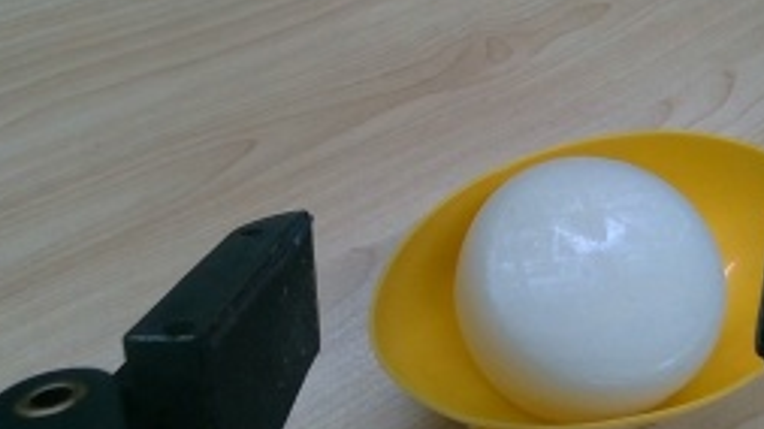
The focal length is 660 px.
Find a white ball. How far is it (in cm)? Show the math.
Location: (593, 288)
Opposite edges: (457, 288), (723, 288)
Size in pixels = 723 - 457 = 266 px
Actual size: about 6.3 cm
Depth = focal length * actual size / size in pixels = 660 * 6.3 / 266 = 15.6 cm
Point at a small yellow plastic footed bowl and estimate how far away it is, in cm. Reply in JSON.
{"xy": [744, 185], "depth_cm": 18.7}
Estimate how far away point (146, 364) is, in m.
0.07
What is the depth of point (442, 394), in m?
0.16
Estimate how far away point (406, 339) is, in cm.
16.0
